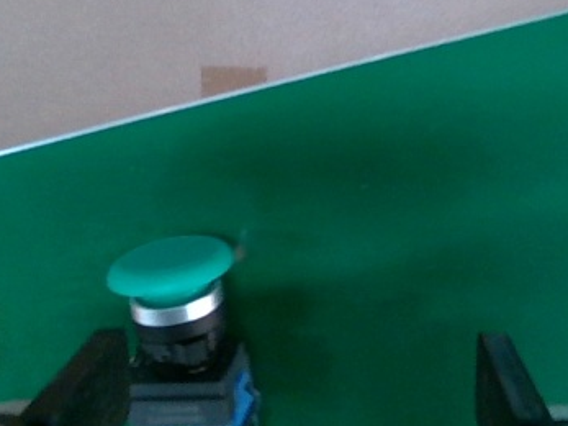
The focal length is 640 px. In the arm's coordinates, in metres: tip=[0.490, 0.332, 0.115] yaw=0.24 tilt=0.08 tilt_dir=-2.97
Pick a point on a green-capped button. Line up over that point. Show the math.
Green-capped button: at (179, 359)
Spot straight below the gripper: (328, 283)
Error right in the picture ≈ -0.042 m
Error up in the picture ≈ -0.013 m
Picture right, in the arm's axes = (cos(yaw), sin(yaw)) = (cos(0.24), sin(0.24)) = (0.971, 0.238)
Picture up, in the arm's axes = (-sin(yaw), cos(yaw)) = (-0.238, 0.971)
Move = error right · picture right + error up · picture up = -0.042 · (0.971, 0.238) + (-0.013) · (-0.238, 0.971) = (-0.038, -0.023) m
New position = tip + move = (0.490, 0.332) + (-0.038, -0.023) = (0.452, 0.309) m
Length of the move = √((-0.038)² + (-0.023)²) = 0.044 m
Lined up to begin with (within 0.02 m)? 0.044 ≥ 0.02, so no
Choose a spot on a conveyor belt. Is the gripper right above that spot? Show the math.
Conveyor belt: at (558, 218)
Spot straight below the gripper: (328, 283)
Error right in the picture ≈ 0.076 m
Error up in the picture ≈ 0.023 m
Picture right, in the arm's axes = (cos(yaw), sin(yaw)) = (cos(0.24), sin(0.24)) = (0.971, 0.238)
Picture up, in the arm's axes = (-sin(yaw), cos(yaw)) = (-0.238, 0.971)
Move = error right · picture right + error up · picture up = 0.076 · (0.971, 0.238) + 0.023 · (-0.238, 0.971) = (0.068, 0.040) m
New position = tip + move = (0.490, 0.332) + (0.068, 0.040) = (0.558, 0.372) m
Length of the move = √(0.068² + 0.040²) = 0.079 m
Lined up (within 0.02 m)? 0.079 ≥ 0.02, so no
